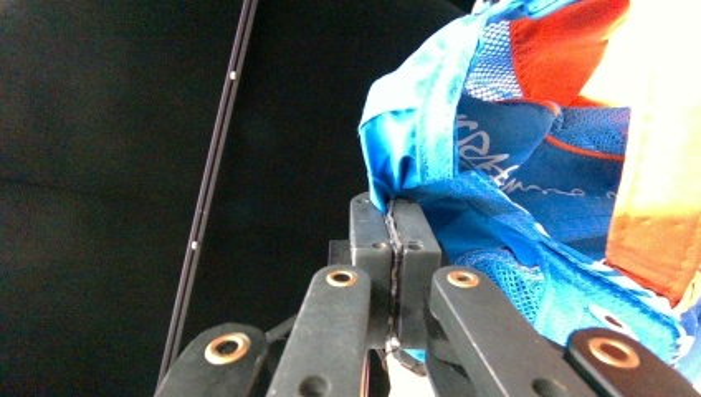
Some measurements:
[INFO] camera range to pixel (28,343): 106.2cm
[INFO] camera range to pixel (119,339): 114.5cm
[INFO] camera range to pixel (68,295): 107.7cm
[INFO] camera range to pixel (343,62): 122.1cm
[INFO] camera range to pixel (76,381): 112.4cm
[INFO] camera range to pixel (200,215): 114.5cm
